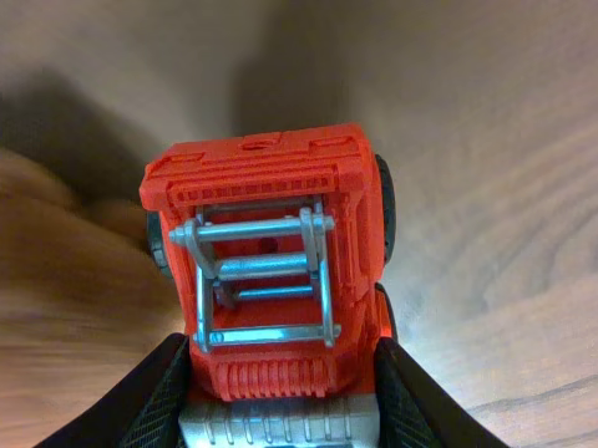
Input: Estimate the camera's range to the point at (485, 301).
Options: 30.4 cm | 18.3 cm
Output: 18.3 cm
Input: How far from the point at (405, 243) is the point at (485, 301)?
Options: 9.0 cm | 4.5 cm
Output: 4.5 cm
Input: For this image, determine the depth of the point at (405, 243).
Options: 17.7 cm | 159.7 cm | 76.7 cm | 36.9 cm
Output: 17.7 cm
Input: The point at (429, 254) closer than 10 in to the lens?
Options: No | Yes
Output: Yes
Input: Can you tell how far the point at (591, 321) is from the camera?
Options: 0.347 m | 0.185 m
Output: 0.185 m
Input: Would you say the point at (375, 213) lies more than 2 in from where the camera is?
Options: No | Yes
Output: Yes
